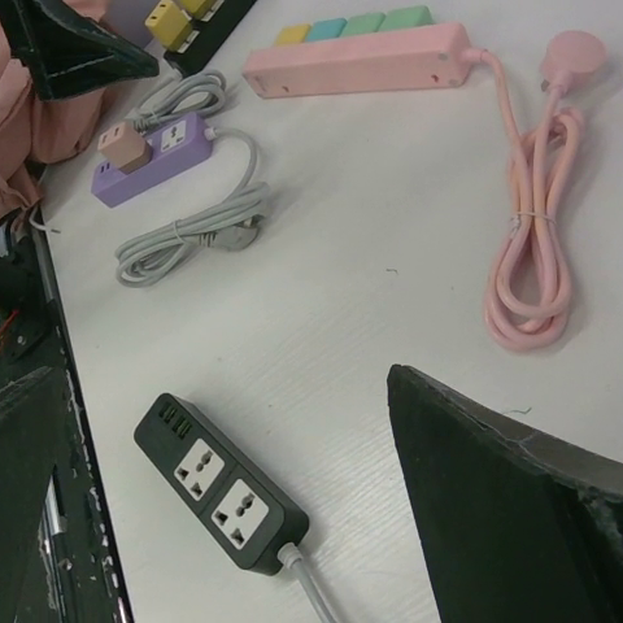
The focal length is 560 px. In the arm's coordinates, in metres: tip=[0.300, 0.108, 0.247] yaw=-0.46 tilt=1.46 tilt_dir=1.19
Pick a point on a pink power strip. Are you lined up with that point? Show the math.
Pink power strip: pixel (399, 59)
Where the gripper would land, going straight down: (452, 524)
Gap right in the image: about 0.037 m (measured in the arm's xy plane; from this camera angle, the point appears left of the landing spot)
Gap up in the image: about 0.352 m
Image right, in the arm's axes = (cos(yaw), sin(yaw)) = (cos(-0.46), sin(-0.46)) = (0.896, -0.444)
Image up, in the arm's axes = (-sin(yaw), cos(yaw)) = (0.444, 0.896)
Move = gap right * image right + gap up * image up = 0.037 * (0.896, -0.444) + 0.352 * (0.444, 0.896) = (0.189, 0.299) m
Target = tip + move = (0.300, 0.108) + (0.189, 0.299) = (0.489, 0.407) m
Distance to move = sqrt(0.189^2 + 0.299^2) = 0.354 m
Lined up (within 0.02 m)? 0.354 >= 0.02, so no
